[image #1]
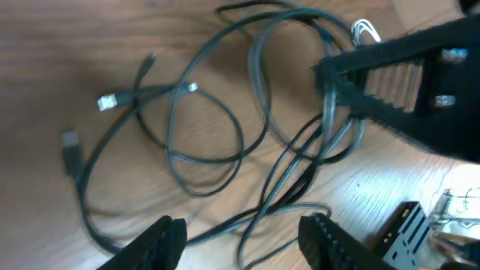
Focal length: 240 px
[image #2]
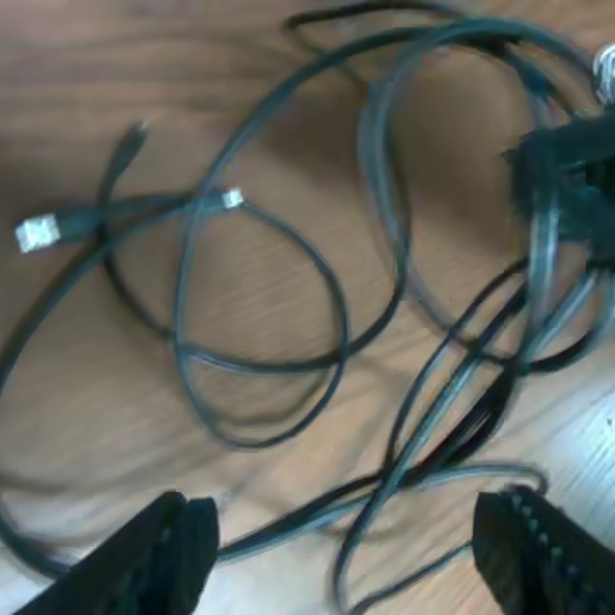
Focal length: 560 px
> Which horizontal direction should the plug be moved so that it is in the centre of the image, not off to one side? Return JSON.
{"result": "right"}
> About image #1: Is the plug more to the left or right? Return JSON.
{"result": "left"}
